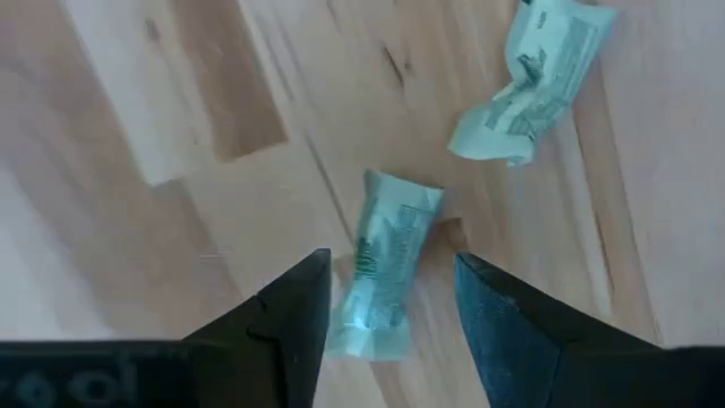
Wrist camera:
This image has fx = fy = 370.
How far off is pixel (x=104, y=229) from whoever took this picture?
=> approx. 11.2 centimeters
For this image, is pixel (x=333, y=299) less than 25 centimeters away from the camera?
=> yes
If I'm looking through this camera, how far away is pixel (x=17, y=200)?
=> approx. 10.9 centimeters
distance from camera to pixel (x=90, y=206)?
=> approx. 11.1 centimeters
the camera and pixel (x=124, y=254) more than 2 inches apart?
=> yes
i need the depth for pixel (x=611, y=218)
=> approx. 12.6 centimeters
